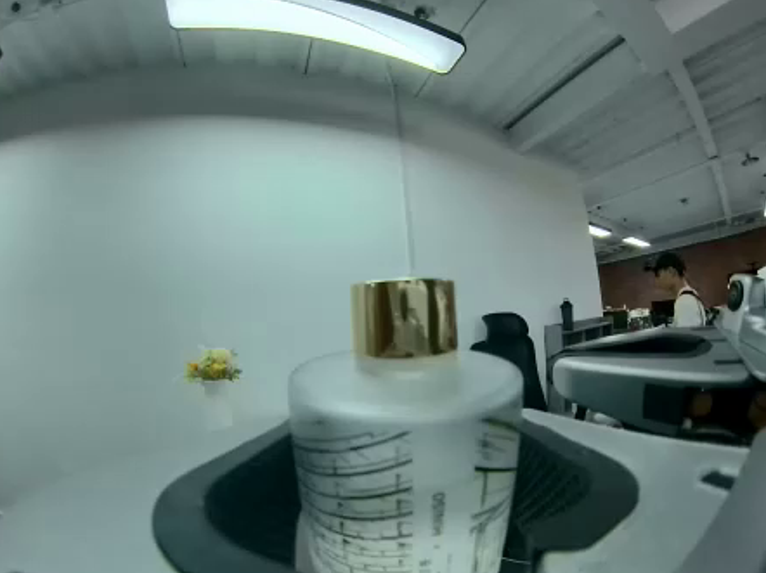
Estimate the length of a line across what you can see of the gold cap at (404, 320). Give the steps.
True size ~ 1.8 cm
Edge pixels: (404, 279), (404, 357)
Size in the image = 357 - 279 = 78 px
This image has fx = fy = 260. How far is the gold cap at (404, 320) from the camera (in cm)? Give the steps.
Depth = focal length * true size / size in the image = 260 * 1.8 / 78 = 6.0 cm
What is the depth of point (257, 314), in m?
0.99
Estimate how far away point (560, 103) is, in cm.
152.7
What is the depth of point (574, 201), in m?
2.21
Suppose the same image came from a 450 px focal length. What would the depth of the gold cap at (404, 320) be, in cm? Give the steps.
Depth = focal length * true size / size in the image = 450 * 1.8 / 78 = 10.4 cm
